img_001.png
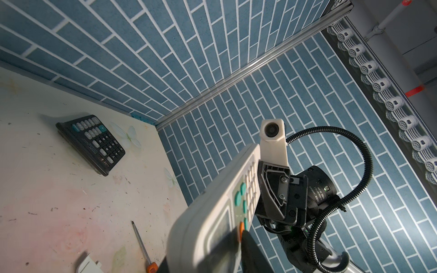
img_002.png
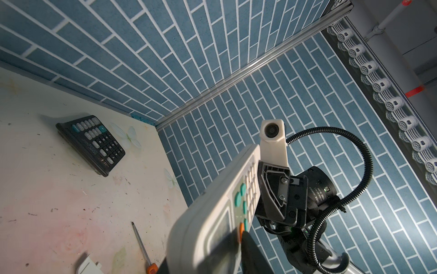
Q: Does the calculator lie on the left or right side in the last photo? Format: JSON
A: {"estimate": "left"}
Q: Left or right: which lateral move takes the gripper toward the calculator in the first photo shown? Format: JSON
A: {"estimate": "left"}
